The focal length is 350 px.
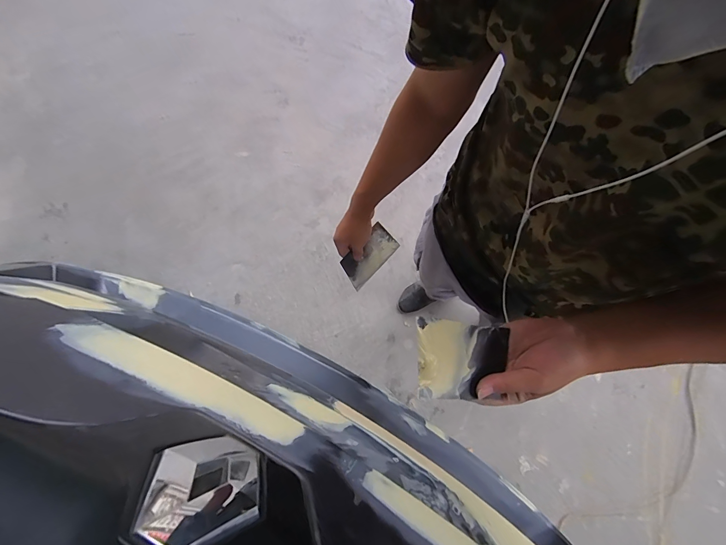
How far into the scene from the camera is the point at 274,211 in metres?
1.436

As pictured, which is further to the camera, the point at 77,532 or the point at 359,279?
the point at 359,279

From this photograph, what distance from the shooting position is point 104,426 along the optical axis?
0.299 m

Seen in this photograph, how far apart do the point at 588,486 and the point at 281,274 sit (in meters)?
1.316

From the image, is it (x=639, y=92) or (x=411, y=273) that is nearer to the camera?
(x=639, y=92)

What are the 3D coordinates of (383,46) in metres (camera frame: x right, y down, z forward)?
(0.091, -0.997, 1.564)

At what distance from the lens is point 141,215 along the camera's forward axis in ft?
4.626

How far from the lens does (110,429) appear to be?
0.984ft

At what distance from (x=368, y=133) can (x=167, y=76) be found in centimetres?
90.0

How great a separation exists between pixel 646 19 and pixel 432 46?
0.603 ft

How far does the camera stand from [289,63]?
5.055ft

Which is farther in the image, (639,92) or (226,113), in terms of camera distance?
(226,113)

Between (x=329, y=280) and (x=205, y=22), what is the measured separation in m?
1.275

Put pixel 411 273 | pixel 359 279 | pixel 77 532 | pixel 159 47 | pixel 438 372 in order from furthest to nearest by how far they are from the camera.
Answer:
1. pixel 159 47
2. pixel 411 273
3. pixel 359 279
4. pixel 438 372
5. pixel 77 532

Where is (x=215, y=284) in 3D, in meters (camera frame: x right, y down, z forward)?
(-0.562, 0.045, 1.351)

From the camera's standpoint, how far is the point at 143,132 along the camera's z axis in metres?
1.475

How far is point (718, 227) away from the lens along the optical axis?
0.231m

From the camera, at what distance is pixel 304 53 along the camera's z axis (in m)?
1.557

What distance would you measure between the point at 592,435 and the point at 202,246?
1578mm

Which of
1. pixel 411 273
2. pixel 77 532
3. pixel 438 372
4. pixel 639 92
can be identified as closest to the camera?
pixel 639 92

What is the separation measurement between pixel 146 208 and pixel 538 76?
1.536 meters

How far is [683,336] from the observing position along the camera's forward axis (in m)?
0.345

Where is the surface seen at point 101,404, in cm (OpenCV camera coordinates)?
(-23.3, 11.8, 31.6)
